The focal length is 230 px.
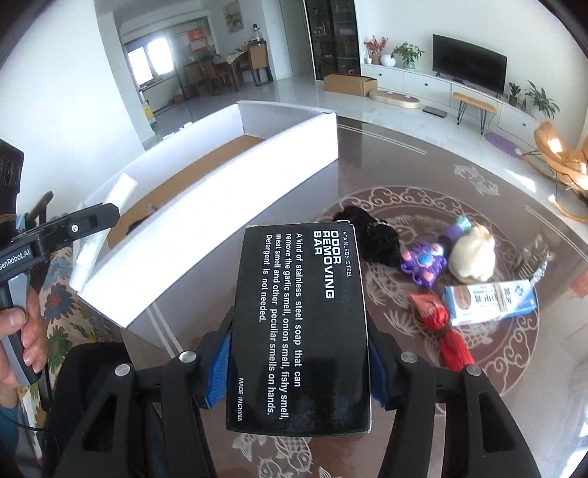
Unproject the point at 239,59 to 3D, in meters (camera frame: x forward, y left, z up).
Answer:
(3.197, 0.983, 3.258)

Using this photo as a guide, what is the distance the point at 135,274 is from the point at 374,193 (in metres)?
0.36

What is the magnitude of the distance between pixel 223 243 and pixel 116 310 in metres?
0.19

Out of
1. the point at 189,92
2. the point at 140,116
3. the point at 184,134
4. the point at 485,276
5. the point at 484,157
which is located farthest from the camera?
the point at 189,92

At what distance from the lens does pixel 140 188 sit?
443mm

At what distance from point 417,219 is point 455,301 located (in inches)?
5.72

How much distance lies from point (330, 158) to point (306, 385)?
0.41 m

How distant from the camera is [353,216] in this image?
272mm

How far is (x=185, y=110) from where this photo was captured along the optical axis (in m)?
3.43

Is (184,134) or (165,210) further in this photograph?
(184,134)

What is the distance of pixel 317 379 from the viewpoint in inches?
3.19

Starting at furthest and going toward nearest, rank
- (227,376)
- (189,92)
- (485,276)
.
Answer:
1. (189,92)
2. (485,276)
3. (227,376)

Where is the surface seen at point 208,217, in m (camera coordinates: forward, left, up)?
(0.289, 0.112, 0.029)

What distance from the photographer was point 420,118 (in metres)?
1.81

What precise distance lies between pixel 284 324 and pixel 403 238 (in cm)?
24.8

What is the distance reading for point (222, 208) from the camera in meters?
0.30

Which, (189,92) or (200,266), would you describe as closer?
(200,266)

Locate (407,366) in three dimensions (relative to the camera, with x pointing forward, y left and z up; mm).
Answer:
(67, -40, -45)

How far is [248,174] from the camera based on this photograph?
30.4cm

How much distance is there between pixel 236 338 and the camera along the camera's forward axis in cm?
9.3

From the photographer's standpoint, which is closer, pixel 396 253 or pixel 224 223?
pixel 396 253

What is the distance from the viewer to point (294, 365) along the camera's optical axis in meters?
0.09

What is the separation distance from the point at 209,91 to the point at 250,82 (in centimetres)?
94.8
